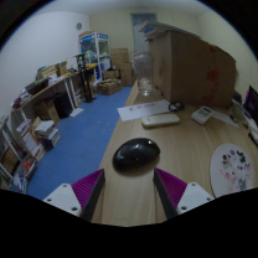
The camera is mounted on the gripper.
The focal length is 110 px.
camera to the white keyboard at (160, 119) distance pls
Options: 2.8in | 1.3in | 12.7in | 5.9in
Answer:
12.7in
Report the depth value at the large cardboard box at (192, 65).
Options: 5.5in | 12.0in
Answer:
12.0in
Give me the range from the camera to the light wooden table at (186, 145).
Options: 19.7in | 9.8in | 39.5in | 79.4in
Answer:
9.8in
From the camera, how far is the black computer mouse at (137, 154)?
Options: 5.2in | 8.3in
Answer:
8.3in
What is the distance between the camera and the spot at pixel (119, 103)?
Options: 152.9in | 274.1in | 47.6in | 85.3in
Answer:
85.3in
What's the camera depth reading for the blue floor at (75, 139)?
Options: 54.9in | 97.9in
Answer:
54.9in
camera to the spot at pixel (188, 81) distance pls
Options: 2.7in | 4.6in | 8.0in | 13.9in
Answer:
13.9in
